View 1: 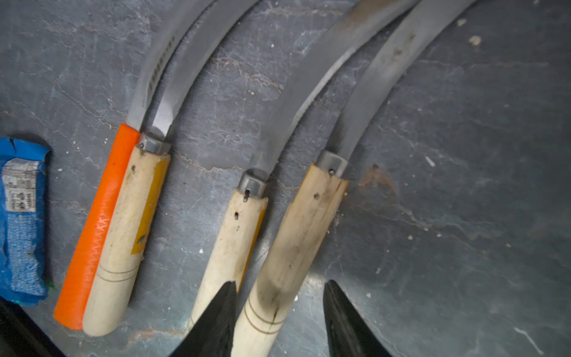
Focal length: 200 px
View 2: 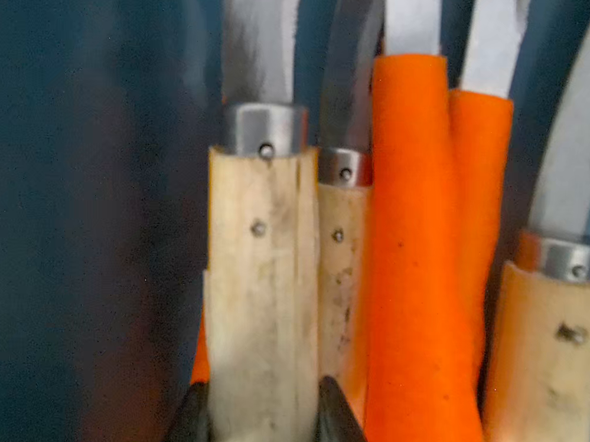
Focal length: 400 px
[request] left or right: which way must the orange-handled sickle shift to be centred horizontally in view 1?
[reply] Right.
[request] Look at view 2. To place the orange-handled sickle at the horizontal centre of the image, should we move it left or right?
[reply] Left.
